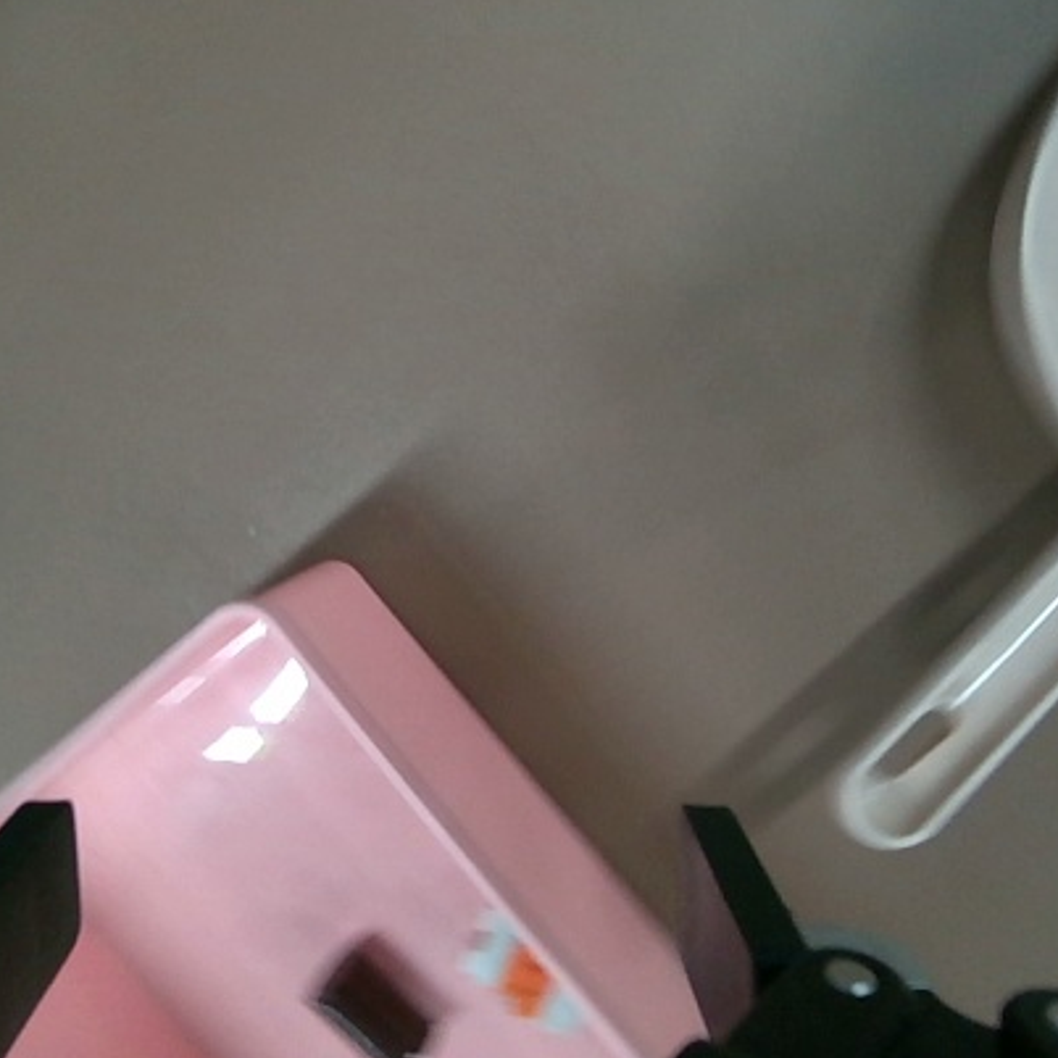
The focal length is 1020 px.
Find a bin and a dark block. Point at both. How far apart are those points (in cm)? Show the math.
Bin: at (196, 825), depth ≈ 45.7 cm
Dark block: at (372, 1006), depth ≈ 44.0 cm
Gap in the image plane ≈ 10.9 cm
Depth gap = 45.7 - 44.0 = 1.7 cm
Total distance = √(gap in the image plane² + depth gap²) = √(10.9² + 1.7²) = 11.0 cm
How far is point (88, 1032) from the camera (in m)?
0.449
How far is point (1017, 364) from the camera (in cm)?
35.8
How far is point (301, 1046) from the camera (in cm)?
46.7
